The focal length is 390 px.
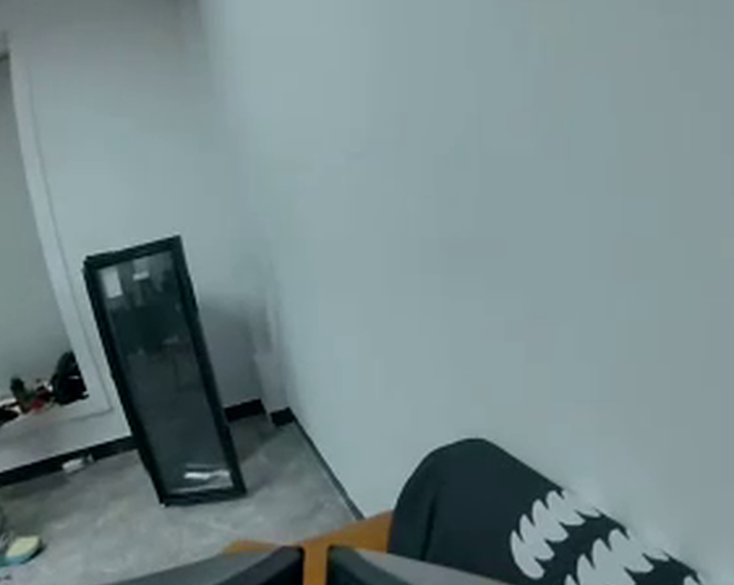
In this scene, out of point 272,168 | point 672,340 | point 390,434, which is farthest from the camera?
point 272,168

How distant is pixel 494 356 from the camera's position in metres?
0.420

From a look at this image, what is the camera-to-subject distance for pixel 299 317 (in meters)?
1.282

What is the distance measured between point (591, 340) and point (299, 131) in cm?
78.1

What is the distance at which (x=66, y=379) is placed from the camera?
1.834 meters

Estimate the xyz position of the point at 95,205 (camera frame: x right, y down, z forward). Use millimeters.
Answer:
(-1415, -511, 1826)

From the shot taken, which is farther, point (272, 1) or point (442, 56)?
point (272, 1)

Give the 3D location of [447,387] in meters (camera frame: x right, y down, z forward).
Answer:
(0.111, 0.127, 0.522)

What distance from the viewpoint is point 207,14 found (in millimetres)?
1637

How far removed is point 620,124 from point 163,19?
252.3cm

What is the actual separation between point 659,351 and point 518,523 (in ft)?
0.605

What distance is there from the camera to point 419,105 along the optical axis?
460 millimetres

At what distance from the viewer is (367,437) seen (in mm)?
907

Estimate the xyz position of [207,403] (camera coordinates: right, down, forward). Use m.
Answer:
(-0.593, 0.405, 1.352)

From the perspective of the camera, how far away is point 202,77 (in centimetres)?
199.0

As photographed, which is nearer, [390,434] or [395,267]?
[395,267]

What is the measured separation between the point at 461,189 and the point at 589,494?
1.069ft

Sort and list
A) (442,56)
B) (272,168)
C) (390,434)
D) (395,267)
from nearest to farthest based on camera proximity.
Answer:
(442,56) → (395,267) → (390,434) → (272,168)

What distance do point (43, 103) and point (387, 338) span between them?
2.318 metres

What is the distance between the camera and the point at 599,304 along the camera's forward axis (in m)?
0.289

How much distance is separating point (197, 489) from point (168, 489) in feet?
0.417

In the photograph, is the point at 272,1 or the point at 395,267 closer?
the point at 395,267

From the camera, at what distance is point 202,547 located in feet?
3.703
